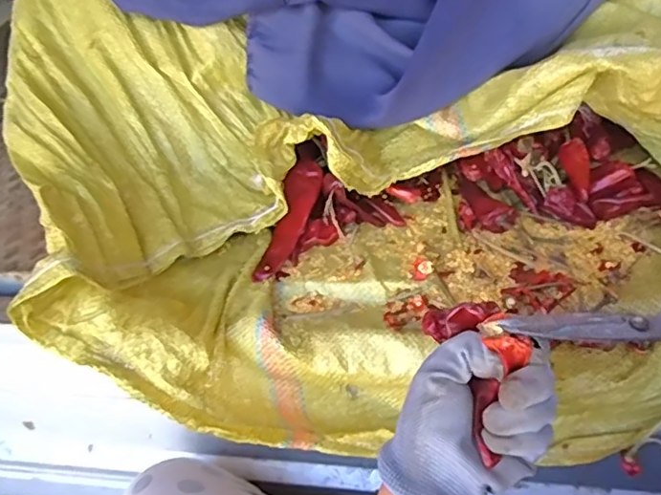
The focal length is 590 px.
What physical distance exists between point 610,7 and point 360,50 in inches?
9.68

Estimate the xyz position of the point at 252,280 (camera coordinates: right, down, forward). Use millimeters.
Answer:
(-67, 29, 516)

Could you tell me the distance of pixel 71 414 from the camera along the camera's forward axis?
2.257 ft

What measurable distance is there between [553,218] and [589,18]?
20.5cm

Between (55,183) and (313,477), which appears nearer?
(55,183)

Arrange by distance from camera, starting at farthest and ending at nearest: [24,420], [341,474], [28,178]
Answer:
[24,420], [341,474], [28,178]

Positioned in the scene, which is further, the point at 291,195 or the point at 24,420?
the point at 24,420

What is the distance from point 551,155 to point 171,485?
0.468 m

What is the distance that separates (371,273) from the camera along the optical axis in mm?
506

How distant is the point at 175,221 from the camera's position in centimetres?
54.8

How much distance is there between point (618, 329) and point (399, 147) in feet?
0.952

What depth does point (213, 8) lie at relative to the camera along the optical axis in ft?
1.746

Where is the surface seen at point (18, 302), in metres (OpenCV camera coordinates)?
(-0.224, 0.040, 0.443)

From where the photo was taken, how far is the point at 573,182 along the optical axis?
520mm

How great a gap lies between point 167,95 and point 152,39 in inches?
2.06

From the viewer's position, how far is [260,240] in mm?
561

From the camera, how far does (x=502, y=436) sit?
31.8 cm

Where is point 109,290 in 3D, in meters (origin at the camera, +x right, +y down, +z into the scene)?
(-0.167, 0.033, 0.461)

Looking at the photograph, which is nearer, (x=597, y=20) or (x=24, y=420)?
(x=597, y=20)

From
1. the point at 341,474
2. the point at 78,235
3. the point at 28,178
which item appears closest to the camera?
the point at 78,235

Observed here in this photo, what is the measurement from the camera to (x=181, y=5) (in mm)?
533

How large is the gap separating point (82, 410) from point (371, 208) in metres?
0.411

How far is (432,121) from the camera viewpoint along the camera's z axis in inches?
20.93
